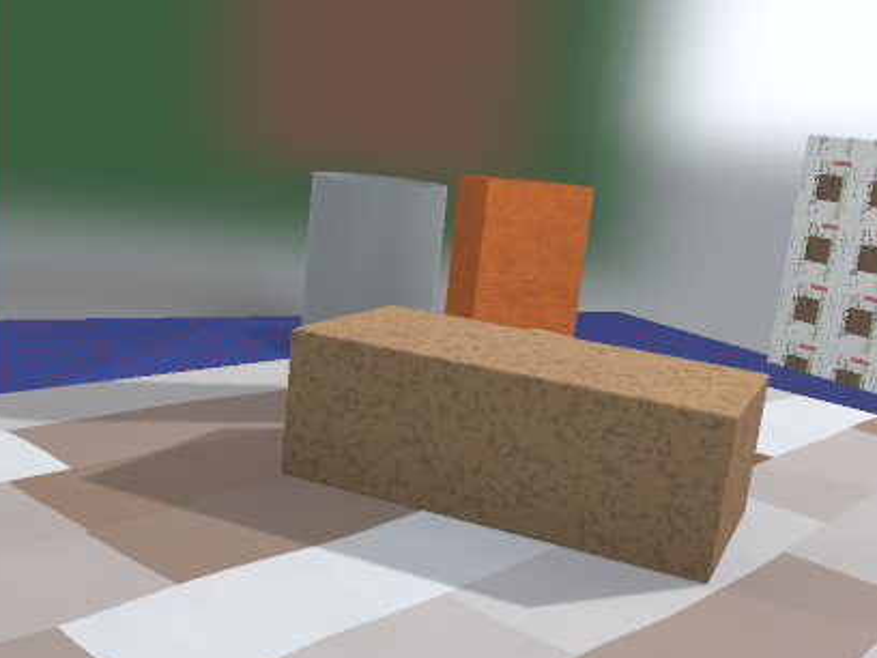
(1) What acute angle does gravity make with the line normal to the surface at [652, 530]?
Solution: 90 deg.
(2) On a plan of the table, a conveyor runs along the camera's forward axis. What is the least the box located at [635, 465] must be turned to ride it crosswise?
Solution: 25 deg.
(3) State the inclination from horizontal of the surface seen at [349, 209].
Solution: 90 deg.
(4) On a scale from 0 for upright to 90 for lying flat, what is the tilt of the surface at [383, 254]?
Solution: 0 deg.
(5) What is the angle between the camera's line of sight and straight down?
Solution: 79 deg.
